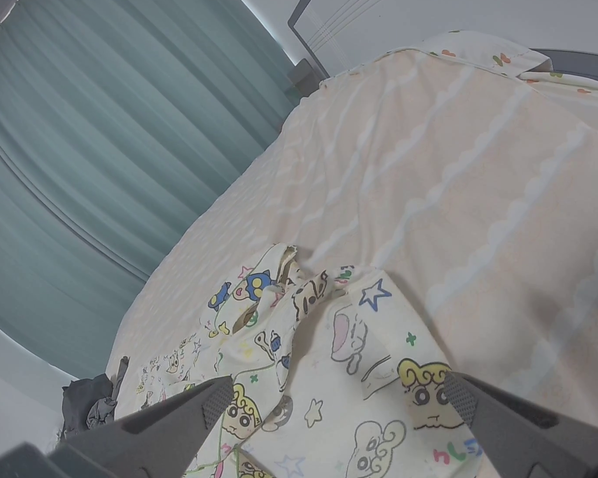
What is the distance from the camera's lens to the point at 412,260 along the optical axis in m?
0.168

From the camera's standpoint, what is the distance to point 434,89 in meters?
0.233

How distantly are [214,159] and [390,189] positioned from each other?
140.4 cm

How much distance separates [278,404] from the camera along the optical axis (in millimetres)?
160

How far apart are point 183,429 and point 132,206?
5.536 feet

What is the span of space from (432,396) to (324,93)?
0.585m

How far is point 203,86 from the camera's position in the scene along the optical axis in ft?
3.939

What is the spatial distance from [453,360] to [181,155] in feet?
5.217

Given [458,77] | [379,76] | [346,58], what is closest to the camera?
[458,77]

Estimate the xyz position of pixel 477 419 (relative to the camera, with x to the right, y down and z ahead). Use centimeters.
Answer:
(6.0, 6.1, 4.7)

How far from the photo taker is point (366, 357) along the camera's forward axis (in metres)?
0.136

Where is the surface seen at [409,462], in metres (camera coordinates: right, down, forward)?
(0.055, 0.119, 0.076)

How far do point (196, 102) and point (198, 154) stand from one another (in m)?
0.317

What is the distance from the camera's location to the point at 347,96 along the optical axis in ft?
1.152

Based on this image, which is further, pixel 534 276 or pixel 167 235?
pixel 167 235

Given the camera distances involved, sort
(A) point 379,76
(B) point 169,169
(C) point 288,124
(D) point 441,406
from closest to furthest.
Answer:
(D) point 441,406
(A) point 379,76
(C) point 288,124
(B) point 169,169

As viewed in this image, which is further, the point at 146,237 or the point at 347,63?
the point at 146,237

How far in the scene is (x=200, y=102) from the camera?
4.047 feet

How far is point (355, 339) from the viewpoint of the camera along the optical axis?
14.6 cm

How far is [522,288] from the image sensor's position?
96 mm

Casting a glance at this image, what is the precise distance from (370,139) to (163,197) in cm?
148.0

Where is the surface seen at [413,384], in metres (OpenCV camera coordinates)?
(0.065, 0.084, 0.104)
